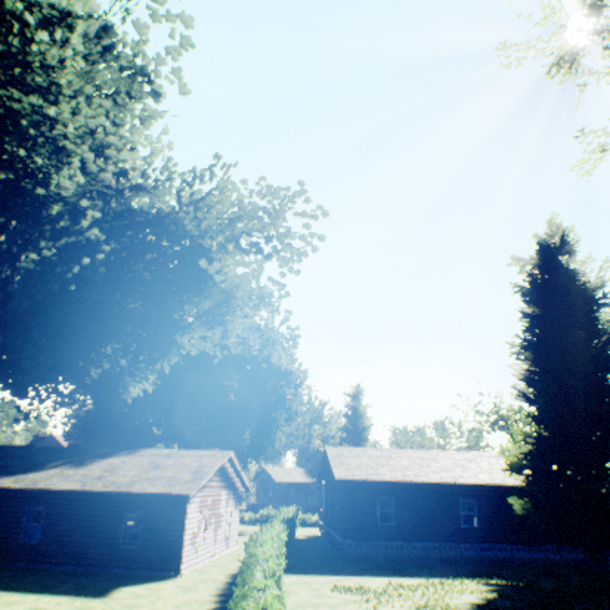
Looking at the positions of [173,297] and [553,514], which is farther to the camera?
[553,514]

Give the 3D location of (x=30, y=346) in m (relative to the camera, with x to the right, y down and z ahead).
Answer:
(-10.18, 1.58, 17.24)

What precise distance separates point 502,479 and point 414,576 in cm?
922

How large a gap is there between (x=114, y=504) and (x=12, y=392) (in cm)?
735

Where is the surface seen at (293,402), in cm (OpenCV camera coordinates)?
(-112, 910, 4301)

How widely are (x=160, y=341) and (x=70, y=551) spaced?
35.1 ft

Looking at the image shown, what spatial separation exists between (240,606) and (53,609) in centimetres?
931

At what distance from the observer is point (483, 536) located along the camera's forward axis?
27608mm

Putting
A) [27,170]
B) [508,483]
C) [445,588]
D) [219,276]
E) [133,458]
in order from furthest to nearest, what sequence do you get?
[508,483], [133,458], [445,588], [219,276], [27,170]

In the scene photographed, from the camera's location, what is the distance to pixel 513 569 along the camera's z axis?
1002 inches

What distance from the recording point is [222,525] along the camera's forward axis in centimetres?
2671

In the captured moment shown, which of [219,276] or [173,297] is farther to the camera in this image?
[173,297]

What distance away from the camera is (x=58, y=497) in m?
22.3

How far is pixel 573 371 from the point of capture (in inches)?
1043

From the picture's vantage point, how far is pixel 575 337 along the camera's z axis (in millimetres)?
26871

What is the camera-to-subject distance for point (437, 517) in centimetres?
2783

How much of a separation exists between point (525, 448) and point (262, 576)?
874 inches

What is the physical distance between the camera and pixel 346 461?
99.5 feet

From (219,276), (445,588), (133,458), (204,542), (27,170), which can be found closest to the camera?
(27,170)

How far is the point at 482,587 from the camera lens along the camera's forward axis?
67.8ft

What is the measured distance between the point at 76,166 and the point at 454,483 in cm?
2520

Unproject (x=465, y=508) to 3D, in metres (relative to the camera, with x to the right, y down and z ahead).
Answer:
(11.80, 15.08, 34.20)
